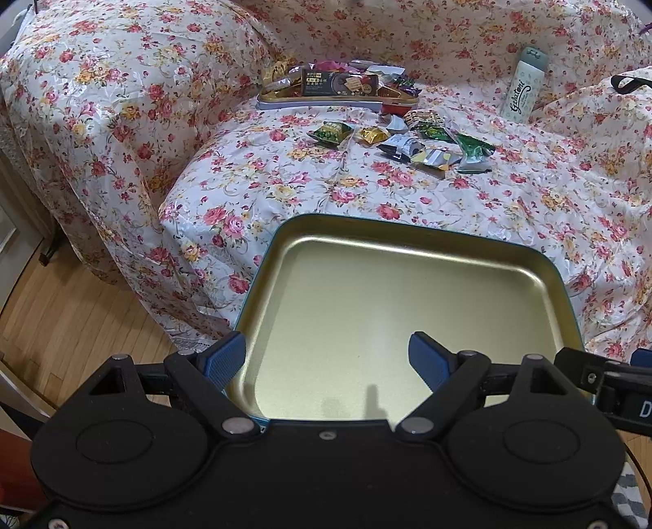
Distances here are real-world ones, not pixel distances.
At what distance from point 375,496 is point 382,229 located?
291 mm

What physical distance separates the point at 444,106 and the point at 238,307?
54.3 centimetres

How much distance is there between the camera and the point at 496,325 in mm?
264

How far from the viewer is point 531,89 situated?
455mm

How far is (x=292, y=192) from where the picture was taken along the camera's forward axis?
0.359 metres

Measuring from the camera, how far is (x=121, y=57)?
0.286 meters

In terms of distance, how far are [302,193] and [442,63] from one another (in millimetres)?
507

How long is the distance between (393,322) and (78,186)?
463mm

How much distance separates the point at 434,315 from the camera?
27.5cm

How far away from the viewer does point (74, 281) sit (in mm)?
1000

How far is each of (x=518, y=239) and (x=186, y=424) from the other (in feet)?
1.211

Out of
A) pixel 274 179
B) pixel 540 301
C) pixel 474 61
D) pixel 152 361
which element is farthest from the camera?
pixel 152 361

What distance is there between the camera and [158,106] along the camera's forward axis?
350 millimetres

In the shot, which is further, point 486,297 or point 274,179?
point 274,179

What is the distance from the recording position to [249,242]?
32.8cm

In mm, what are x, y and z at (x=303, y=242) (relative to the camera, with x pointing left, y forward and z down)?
(28, 329, -24)

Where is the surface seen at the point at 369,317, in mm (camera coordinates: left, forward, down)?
(-37, 275, 48)

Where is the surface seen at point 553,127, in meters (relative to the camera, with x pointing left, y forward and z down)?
(-0.496, 0.482, -0.304)

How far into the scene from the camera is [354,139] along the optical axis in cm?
44.0

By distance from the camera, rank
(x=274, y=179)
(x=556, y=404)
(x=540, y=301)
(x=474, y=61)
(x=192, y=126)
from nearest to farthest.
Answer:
(x=556, y=404) → (x=540, y=301) → (x=274, y=179) → (x=192, y=126) → (x=474, y=61)

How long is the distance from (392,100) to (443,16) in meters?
0.246

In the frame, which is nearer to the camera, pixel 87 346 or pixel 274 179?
pixel 274 179

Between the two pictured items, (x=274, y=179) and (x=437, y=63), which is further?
(x=437, y=63)
